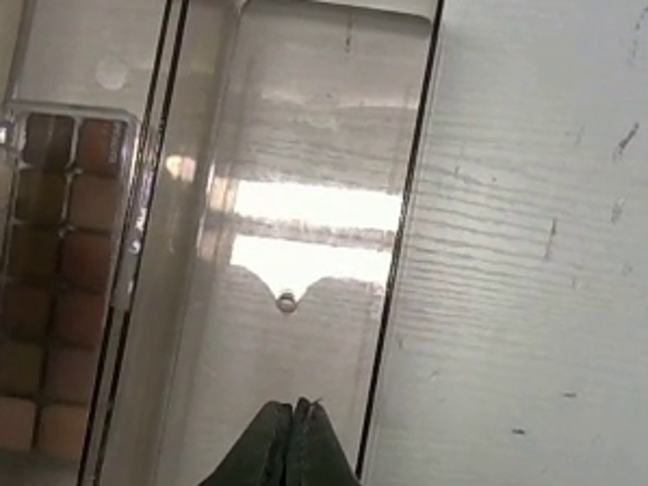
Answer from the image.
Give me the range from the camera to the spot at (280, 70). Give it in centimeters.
Maybe 32.1 cm.

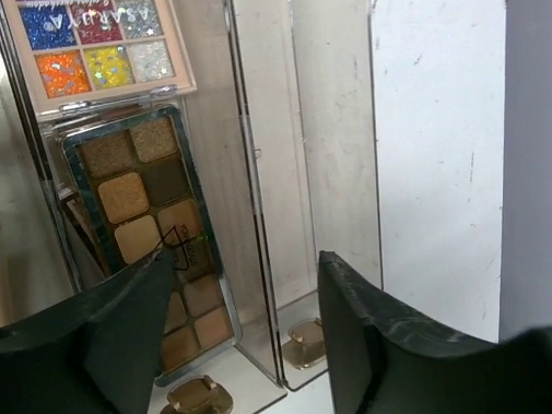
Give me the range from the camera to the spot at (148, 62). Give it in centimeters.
Maybe 19.1 cm.

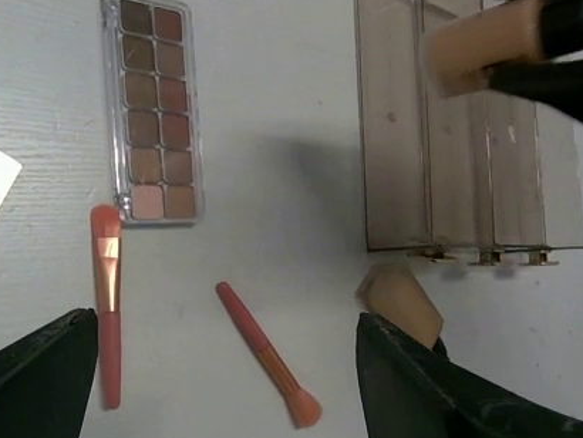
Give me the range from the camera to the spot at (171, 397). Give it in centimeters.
Maybe 30.6 cm.

